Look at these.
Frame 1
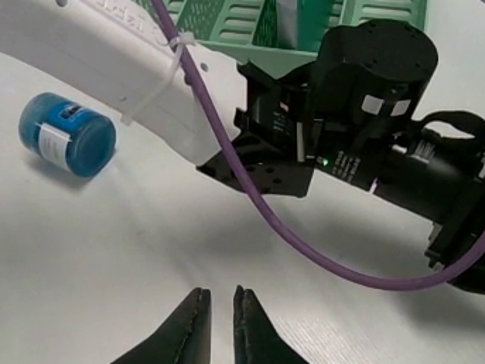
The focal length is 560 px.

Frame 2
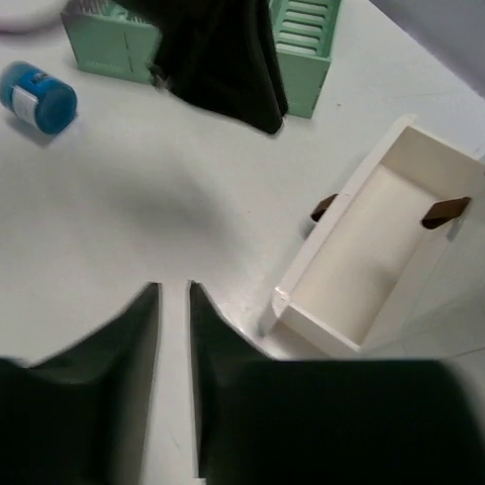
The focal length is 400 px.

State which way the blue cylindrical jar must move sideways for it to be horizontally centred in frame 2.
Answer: right
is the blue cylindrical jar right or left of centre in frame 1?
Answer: left
